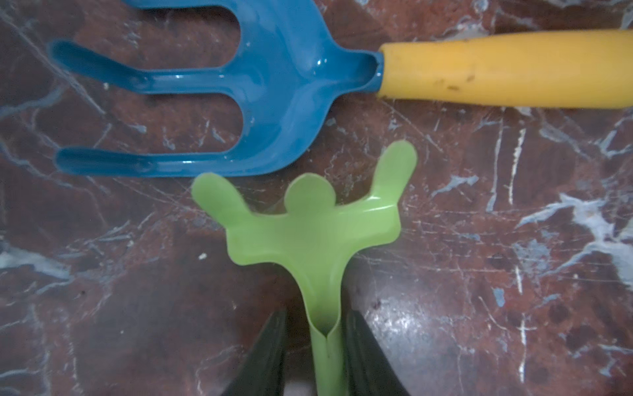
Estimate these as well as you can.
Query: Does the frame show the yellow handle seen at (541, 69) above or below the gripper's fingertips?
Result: above
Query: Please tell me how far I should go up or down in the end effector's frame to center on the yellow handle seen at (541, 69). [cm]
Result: up by 9.0 centimeters
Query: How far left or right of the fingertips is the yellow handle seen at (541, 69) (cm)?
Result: right by 7.9 centimeters
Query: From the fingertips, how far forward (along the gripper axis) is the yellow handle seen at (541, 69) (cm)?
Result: 2.6 centimeters
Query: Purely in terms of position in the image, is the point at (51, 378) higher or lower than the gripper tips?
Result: lower
